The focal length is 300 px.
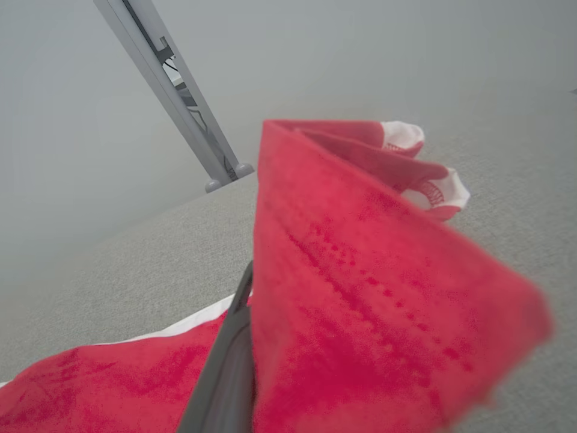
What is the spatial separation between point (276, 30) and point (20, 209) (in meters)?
0.61

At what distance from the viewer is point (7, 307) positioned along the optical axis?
1.104ft

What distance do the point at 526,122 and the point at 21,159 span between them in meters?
0.73

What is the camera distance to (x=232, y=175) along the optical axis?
0.64 meters

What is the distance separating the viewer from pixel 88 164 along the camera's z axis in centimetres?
54.7

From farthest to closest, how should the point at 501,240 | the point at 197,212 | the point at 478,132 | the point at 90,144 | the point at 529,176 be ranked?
the point at 90,144, the point at 197,212, the point at 478,132, the point at 529,176, the point at 501,240

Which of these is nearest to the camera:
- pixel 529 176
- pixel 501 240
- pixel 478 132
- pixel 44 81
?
pixel 501 240

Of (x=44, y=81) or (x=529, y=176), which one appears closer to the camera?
(x=529, y=176)

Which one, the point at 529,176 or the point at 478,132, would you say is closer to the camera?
the point at 529,176

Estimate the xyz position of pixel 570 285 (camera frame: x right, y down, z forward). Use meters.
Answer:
(0.128, 0.032, 0.137)

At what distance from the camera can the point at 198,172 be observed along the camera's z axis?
1.999 feet

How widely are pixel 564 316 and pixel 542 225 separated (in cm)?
5.5

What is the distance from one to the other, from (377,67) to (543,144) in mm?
415

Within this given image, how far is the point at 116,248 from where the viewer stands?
33.8 centimetres

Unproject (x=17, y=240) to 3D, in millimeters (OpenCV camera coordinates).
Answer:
(-599, 51, 597)

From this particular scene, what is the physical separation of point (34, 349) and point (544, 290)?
1.228ft

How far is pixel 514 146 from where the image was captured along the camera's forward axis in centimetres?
22.2

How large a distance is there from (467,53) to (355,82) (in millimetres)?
207

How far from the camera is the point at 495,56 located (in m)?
0.59

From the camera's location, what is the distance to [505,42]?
573mm

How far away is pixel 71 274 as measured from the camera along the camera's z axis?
0.33m

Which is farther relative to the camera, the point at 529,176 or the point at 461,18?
the point at 461,18

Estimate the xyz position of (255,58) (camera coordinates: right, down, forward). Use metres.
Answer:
(-0.058, -0.270, 0.522)
